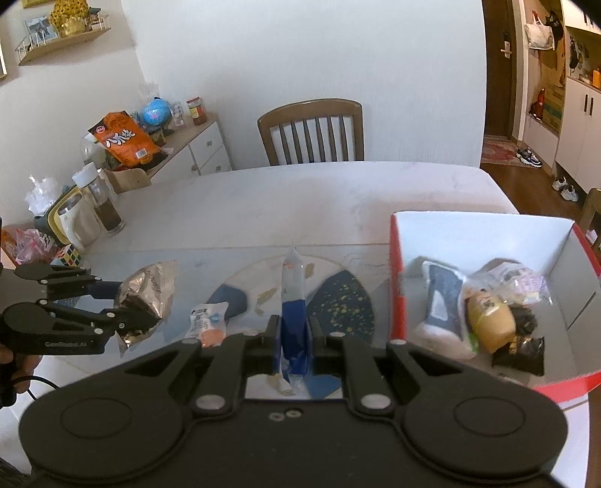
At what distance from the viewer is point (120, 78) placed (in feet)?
3.055

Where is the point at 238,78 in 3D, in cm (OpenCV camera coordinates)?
(-25.6, -81.7, 107.1)

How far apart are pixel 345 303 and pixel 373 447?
32.8cm

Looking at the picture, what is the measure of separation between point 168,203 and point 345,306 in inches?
22.10

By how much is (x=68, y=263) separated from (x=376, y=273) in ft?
2.324

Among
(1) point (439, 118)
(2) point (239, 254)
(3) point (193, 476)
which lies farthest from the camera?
(1) point (439, 118)

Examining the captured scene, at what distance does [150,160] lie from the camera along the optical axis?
32.89 inches

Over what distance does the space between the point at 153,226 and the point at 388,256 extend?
1.750ft

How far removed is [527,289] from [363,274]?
235mm

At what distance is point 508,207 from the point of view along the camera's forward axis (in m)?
0.435

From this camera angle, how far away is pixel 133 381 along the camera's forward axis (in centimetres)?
5.7

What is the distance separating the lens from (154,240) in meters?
0.573

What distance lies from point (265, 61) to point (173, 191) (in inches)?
29.58

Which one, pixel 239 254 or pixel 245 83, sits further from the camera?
pixel 245 83

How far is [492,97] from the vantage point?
1.926 m

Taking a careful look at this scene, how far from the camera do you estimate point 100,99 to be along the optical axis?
0.844m

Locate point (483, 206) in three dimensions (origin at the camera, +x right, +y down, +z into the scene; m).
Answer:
(0.367, -0.099, 0.448)

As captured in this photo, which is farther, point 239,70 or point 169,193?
point 239,70

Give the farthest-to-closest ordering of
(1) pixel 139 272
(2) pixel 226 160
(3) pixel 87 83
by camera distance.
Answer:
(2) pixel 226 160
(3) pixel 87 83
(1) pixel 139 272

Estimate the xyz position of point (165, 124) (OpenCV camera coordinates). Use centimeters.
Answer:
(-65.3, -67.6, 119.6)

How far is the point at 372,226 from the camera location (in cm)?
46.5

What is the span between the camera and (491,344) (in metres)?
0.234

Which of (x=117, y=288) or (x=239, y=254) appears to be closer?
(x=117, y=288)
